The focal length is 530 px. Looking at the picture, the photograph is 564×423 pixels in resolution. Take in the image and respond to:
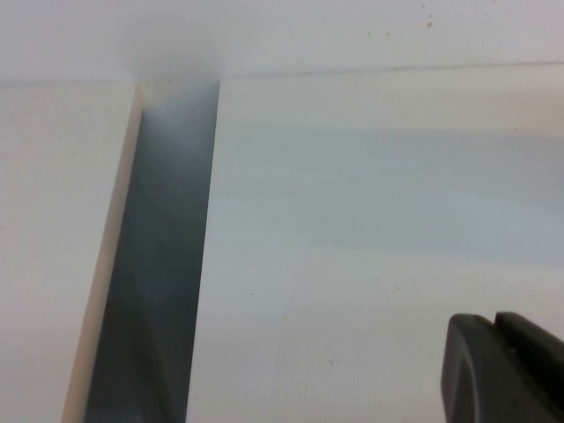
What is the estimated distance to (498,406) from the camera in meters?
0.076

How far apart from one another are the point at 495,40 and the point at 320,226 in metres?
0.333

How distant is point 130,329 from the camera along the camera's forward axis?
0.750m

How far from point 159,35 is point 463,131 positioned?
0.310m

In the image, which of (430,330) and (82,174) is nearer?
(430,330)

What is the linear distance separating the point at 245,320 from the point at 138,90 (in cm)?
34.3

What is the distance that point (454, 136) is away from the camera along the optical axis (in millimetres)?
473

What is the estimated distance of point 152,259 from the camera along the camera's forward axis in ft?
2.392

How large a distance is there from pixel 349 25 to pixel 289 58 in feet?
0.227

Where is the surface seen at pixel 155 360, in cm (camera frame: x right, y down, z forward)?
(-18.0, 20.8, 78.2)

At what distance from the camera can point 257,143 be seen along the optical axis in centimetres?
47.1

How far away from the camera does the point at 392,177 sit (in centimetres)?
42.7

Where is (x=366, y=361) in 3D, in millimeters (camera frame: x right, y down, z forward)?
(48, 79, 294)

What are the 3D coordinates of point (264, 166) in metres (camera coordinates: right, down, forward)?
(-0.012, -0.043, 0.443)

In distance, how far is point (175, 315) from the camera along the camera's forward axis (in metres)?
0.787

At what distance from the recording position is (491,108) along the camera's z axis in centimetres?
51.1

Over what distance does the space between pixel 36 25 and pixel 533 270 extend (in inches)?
19.42

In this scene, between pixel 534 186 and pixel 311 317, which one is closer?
pixel 311 317

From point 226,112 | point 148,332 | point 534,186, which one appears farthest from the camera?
point 148,332

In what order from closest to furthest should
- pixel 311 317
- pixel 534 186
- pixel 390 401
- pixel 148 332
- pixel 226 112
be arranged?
pixel 390 401 < pixel 311 317 < pixel 534 186 < pixel 226 112 < pixel 148 332

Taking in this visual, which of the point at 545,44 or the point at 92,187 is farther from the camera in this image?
the point at 545,44

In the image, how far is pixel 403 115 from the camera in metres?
0.503

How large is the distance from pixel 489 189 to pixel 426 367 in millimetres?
179
